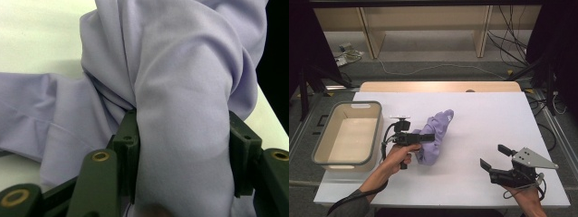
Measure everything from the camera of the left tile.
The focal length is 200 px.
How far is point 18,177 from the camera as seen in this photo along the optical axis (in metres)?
0.124

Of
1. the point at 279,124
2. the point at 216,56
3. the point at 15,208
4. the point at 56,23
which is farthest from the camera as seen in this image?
the point at 279,124

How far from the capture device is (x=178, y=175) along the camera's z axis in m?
0.066

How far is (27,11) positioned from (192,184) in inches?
7.21

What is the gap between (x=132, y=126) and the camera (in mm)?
83

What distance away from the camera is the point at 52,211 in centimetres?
6.1

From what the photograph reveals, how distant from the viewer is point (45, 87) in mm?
150

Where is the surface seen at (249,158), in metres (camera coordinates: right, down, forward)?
(0.038, 0.018, 0.069)

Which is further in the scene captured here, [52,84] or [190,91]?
[52,84]

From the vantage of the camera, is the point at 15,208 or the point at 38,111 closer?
the point at 15,208

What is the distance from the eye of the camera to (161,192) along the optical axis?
6.8 cm

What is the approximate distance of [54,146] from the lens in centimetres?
12.7

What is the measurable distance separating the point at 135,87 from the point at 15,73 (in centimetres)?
10.2

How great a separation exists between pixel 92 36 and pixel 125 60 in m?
0.026

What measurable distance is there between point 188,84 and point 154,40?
2.6cm

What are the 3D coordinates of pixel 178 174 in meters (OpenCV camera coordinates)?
(0.012, 0.022, 0.066)

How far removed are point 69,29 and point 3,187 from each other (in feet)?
0.444

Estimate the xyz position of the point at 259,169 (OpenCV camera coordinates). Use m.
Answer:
(0.039, 0.021, 0.064)

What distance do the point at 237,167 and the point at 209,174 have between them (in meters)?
0.013

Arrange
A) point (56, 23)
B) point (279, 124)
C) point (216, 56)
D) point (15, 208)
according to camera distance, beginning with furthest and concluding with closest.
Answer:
point (279, 124)
point (56, 23)
point (216, 56)
point (15, 208)

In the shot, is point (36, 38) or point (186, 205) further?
point (36, 38)

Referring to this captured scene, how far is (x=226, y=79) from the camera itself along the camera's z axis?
3.08 inches

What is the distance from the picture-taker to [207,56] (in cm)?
7.4
